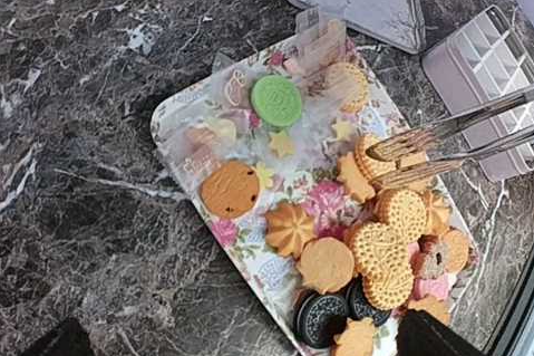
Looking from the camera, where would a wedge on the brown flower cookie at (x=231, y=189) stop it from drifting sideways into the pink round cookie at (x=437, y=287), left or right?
Right
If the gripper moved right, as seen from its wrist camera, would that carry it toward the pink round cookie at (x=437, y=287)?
Yes
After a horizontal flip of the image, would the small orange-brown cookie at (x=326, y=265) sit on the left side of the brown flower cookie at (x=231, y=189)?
Yes
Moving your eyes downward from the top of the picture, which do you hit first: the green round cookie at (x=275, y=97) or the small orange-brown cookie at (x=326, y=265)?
The green round cookie
